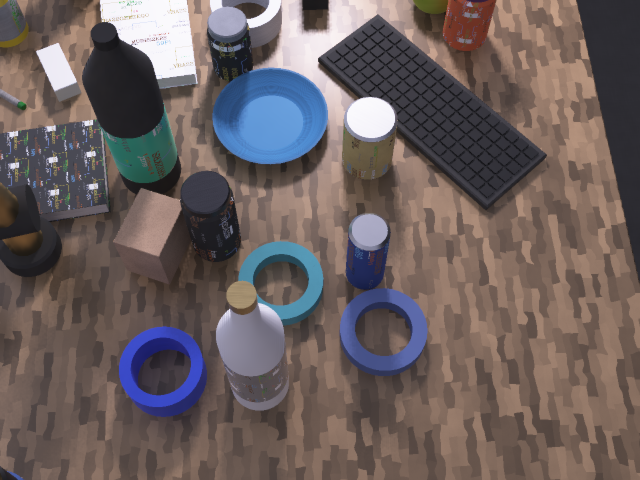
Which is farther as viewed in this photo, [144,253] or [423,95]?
[423,95]

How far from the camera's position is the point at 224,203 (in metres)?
1.073

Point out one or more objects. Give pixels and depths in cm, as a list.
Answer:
- plate (270, 115): 130.0 cm

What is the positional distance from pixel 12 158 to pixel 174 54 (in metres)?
0.290

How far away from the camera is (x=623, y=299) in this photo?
3.848ft

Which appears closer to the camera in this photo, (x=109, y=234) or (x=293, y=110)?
(x=109, y=234)

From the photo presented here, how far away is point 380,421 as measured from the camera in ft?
3.605

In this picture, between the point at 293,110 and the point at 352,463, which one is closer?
the point at 352,463

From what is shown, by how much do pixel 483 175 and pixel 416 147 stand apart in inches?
4.27

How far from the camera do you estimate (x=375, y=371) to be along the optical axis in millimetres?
1111

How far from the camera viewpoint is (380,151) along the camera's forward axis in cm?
118.6

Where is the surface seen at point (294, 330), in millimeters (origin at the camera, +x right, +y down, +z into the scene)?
(-34, 122, 1153)

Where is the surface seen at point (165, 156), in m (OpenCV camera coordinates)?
(-0.212, -0.115, 1.177)

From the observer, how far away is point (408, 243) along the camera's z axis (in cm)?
121.0

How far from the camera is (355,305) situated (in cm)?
114.3

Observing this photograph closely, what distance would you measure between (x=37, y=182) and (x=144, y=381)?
1.096ft

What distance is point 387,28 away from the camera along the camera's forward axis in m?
1.356

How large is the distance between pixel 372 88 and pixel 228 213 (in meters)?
0.351
